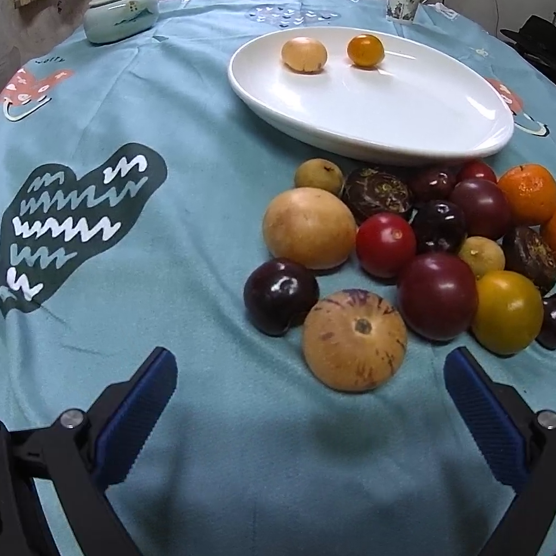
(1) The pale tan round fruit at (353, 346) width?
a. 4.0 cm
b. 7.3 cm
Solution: a. 4.0 cm
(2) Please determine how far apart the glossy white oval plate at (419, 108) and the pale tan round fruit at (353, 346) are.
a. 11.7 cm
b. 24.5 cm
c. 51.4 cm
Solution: b. 24.5 cm
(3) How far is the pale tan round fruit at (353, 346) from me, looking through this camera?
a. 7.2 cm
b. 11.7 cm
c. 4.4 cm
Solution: b. 11.7 cm
